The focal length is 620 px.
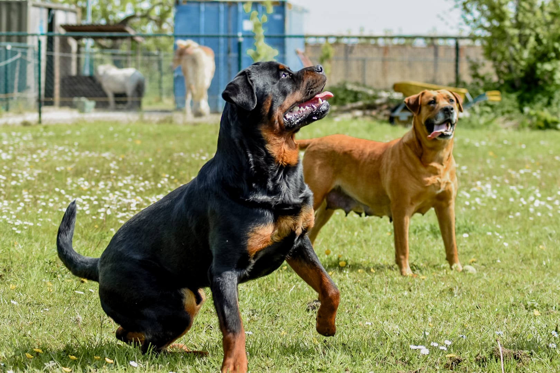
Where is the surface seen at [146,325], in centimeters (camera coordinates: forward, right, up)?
(366, -79, -82)

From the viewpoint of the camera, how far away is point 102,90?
73.3 ft

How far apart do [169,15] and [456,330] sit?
115 feet

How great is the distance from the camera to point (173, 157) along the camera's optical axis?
11.2 metres

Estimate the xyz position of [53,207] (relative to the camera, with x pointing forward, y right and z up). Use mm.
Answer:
(7480, -2732, -248)

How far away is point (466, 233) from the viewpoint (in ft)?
23.9

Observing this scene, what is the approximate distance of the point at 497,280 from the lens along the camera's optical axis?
5488mm

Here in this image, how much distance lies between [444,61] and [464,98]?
920 centimetres

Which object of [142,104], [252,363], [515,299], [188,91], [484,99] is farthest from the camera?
[142,104]

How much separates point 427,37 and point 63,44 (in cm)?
1499

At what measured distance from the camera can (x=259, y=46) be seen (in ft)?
53.8

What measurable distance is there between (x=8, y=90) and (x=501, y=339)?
20.6 m

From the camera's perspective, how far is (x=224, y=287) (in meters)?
3.36

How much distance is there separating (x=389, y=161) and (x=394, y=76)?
72.5ft

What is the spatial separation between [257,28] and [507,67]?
816 cm

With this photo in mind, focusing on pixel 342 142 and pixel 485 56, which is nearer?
pixel 342 142

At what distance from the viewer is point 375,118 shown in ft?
57.4

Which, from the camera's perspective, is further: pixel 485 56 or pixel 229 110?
pixel 485 56

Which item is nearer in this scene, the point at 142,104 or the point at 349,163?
the point at 349,163

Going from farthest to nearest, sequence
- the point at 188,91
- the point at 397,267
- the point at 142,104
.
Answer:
1. the point at 142,104
2. the point at 188,91
3. the point at 397,267

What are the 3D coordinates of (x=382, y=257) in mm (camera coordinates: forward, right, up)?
(6477, 1068, -743)

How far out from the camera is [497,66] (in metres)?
19.4

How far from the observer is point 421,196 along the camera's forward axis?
6156mm
